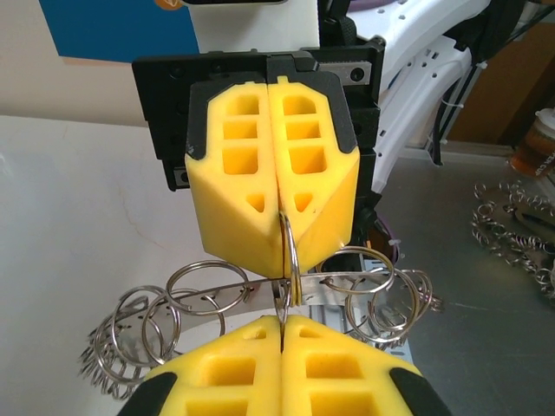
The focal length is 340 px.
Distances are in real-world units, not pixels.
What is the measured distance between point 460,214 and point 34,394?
691 millimetres

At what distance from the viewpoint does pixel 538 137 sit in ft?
2.261

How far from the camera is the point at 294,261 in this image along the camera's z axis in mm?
83

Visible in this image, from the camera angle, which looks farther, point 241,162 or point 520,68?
point 520,68

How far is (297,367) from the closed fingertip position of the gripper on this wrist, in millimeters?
28

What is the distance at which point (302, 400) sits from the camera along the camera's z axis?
2.18 inches

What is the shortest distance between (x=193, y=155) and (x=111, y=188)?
1.885 ft

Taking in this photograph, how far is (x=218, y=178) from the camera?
0.301 ft

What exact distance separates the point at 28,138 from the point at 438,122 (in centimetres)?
84.1

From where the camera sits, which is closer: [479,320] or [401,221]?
[479,320]

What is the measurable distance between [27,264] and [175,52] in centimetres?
44.6

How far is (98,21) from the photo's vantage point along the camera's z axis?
615mm

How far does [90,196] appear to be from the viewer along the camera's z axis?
1.916ft

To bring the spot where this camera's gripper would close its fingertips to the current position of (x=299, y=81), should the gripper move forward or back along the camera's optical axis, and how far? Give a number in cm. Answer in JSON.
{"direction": "forward", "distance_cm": 2.3}

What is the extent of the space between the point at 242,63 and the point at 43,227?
53.9cm

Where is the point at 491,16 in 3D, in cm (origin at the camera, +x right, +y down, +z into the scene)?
(22.2, -19.8, 35.1)

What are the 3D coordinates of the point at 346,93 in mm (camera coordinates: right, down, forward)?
(30, -50, 150)

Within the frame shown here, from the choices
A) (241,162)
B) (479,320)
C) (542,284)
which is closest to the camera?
(241,162)

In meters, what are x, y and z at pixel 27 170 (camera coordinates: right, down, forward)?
(-0.456, -0.068, 0.614)

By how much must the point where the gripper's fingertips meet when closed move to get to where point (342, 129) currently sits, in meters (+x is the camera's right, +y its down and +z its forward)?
(0.018, -0.058, 0.009)

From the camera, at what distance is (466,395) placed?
1.358 ft

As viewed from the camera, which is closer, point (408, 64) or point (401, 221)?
point (408, 64)

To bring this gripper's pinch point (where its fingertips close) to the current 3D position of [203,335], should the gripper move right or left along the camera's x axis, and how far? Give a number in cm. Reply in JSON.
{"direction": "left", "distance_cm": 9.7}

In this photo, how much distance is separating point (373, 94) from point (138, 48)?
2.096ft

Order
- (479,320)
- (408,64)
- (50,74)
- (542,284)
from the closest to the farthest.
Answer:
(408,64) → (479,320) → (542,284) → (50,74)

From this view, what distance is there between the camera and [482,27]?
36.2cm

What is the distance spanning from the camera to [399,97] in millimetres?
403
